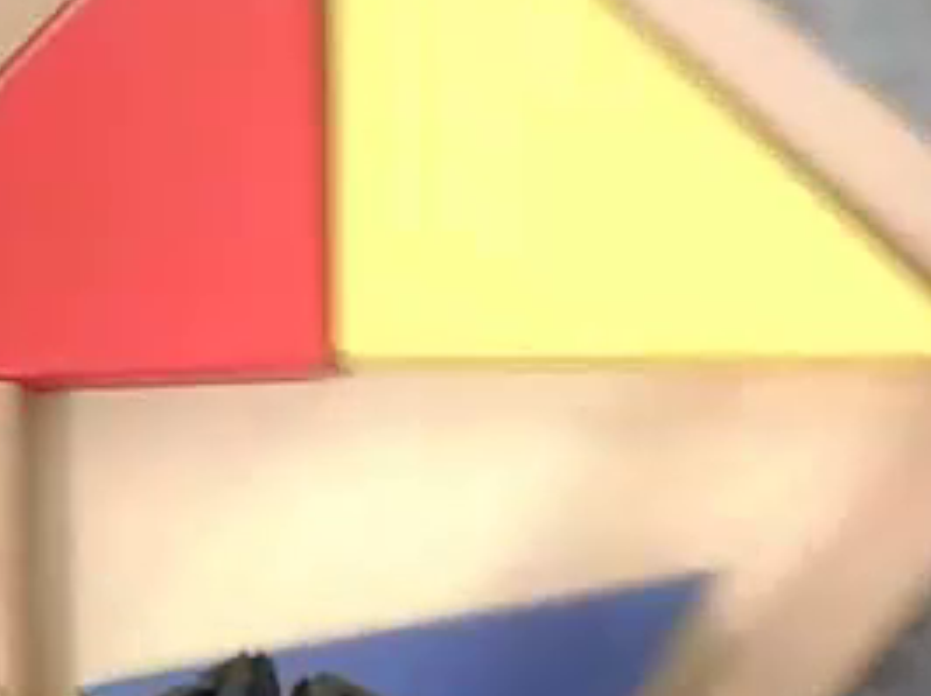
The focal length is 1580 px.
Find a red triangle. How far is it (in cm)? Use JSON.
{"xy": [110, 218], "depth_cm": 17.9}
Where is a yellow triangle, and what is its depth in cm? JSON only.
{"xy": [554, 197], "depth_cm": 17.9}
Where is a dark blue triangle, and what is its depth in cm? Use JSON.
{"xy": [530, 687], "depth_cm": 17.3}
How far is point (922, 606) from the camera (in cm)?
17.8
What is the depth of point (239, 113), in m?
0.180
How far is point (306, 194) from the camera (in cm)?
17.9
